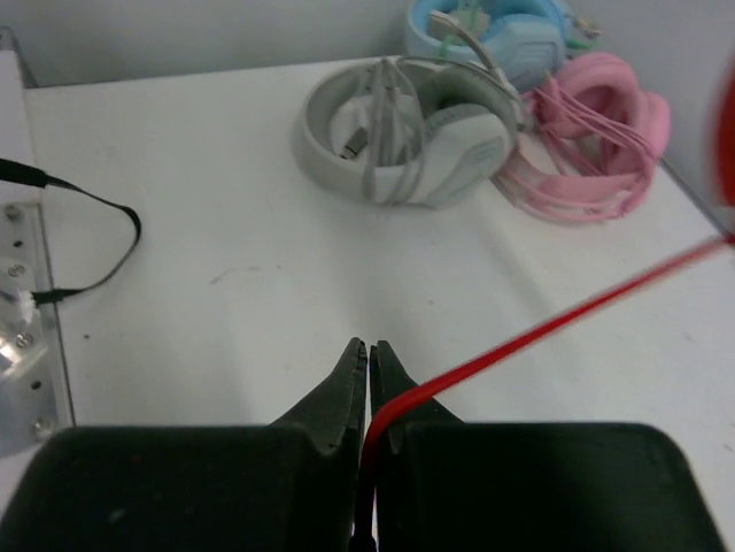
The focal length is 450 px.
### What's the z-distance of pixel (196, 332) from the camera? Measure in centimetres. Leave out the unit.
35.0

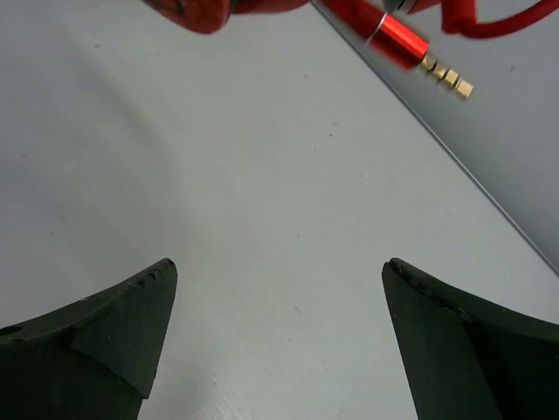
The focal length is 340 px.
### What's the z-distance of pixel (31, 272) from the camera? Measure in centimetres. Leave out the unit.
25.2

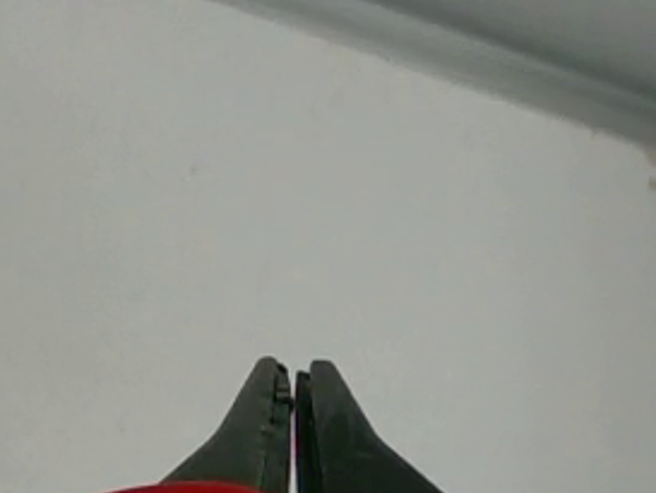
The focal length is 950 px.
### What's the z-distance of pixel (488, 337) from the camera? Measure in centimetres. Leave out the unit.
49.6

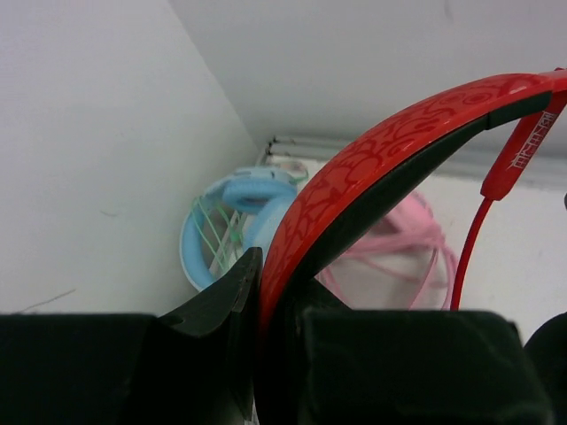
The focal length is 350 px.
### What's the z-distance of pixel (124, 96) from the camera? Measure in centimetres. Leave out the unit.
46.3

